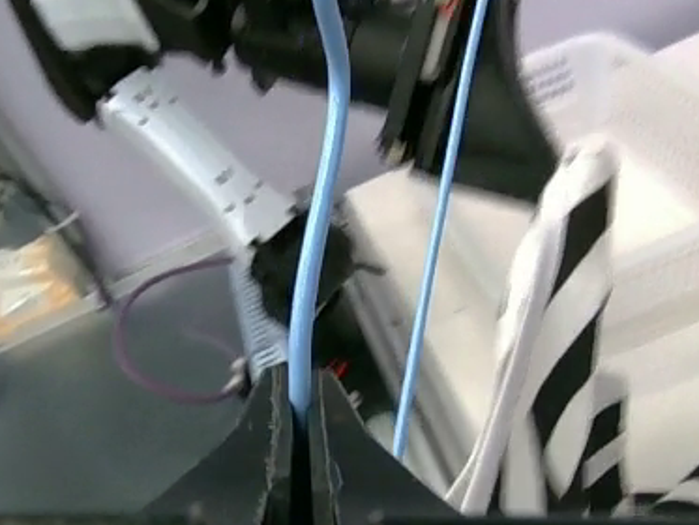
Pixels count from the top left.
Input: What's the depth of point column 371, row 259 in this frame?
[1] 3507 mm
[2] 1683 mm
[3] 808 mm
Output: 3
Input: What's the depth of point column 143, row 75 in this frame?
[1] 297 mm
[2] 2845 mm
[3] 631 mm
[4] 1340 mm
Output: 3
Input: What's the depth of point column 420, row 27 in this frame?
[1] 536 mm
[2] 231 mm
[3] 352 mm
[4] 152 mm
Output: 3
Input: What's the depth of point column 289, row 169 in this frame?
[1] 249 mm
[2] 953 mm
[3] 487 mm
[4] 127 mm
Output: 2
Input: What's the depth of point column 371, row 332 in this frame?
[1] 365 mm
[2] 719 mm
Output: 2
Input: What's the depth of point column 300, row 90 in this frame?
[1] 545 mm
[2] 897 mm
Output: 2
